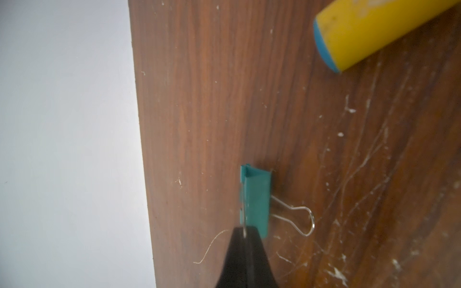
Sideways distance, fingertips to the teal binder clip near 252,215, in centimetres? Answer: right 1.1
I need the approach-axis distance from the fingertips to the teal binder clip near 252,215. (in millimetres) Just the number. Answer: 26
